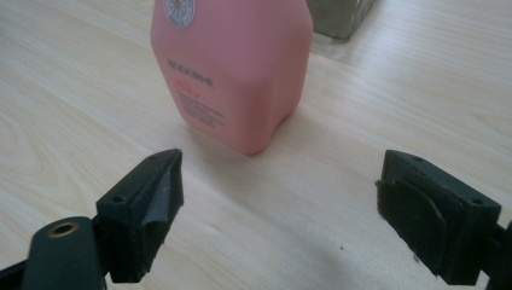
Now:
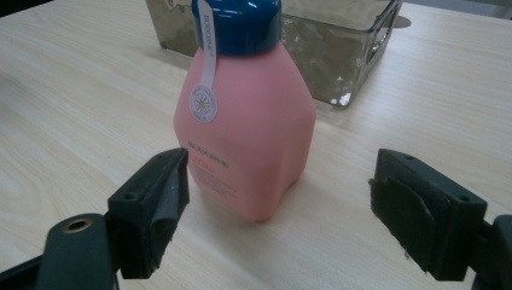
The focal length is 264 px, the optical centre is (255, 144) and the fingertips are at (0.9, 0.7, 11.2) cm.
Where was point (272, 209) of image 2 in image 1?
[264, 142]
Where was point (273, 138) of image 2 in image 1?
[262, 49]
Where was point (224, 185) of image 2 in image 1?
[210, 112]
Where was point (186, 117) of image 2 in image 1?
[162, 25]
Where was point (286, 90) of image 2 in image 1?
out of view
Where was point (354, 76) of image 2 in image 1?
[355, 4]
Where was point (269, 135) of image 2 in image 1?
[258, 45]
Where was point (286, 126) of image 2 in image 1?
[277, 36]
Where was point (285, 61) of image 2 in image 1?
out of view
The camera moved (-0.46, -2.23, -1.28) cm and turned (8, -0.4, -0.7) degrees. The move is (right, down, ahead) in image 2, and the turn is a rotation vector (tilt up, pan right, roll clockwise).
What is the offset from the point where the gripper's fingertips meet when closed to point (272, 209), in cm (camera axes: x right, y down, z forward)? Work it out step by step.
Same point in image 1: (264, 142)
Lens distortion: small
Corrected for the turn = (264, 142) rotated by (-8, 0.4, 0.7) degrees = (266, 179)
Disparity in y = 179 - 209 = -30 px
Pixels from centre = 179 - 144 = 35 px
Depth = (focal length * move down - pixels from centre * move ahead) / disparity = (264 * (-2.23) - 35 * (-1.28)) / (-30) = (-588.72 - (-44.8)) / (-30) = -543.92 / (-30) = 18.1 cm
Right of the camera = (x - centre x) * depth / focal length = (272 - 255) * 18.1 / 264 = 1.2 cm
Down from the camera = (y - centre y) * depth / focal length = (209 - 144) * 18.1 / 264 = 4.5 cm
Offset = (right, down, depth) - fingertips = (1.2, 4.5, 18.1) - (0.9, 0.7, 11.2) = (0.3, 3.8, 6.9) cm
Is that point where the fingertips would close? no
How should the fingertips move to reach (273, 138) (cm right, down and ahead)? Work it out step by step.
Same point in image 1: (262, 49)
Lens distortion: small
Corrected for the turn = (262, 49) rotated by (-8, 0.4, 0.7) degrees = (264, 89)
Disparity in y = 89 - 138 = -49 px
Pixels from centre = 89 - 144 = -55 px
Depth = (focal length * move down - pixels from centre * move ahead) / disparity = (264 * (-2.23) - (-55) * (-1.28)) / (-49) = (-588.72 - 70.4) / (-49) = -659.12 / (-49) = 13.5 cm
Right of the camera = (x - centre x) * depth / focal length = (273 - 255) * 13.5 / 264 = 0.9 cm
Down from the camera = (y - centre y) * depth / focal length = (138 - 144) * 13.5 / 264 = -0.3 cm
Offset = (right, down, depth) - fingertips = (0.9, -0.3, 13.5) - (0.9, 0.7, 11.2) = (0.0, -1.0, 2.3) cm
Is that point where the fingertips would close? no
